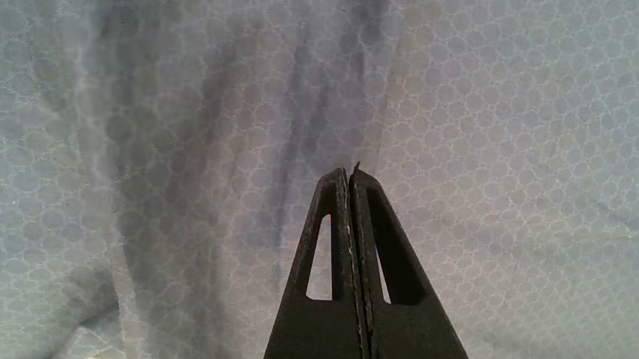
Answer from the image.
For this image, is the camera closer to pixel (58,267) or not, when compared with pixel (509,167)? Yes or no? Yes.
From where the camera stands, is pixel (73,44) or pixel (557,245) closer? Pixel (73,44).
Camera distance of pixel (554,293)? 18.6 cm.
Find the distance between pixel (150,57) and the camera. 11.0 cm.
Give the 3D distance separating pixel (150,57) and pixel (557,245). 18.3 cm.
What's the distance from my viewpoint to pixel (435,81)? 15.1 cm.
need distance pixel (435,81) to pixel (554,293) 12.1 cm.
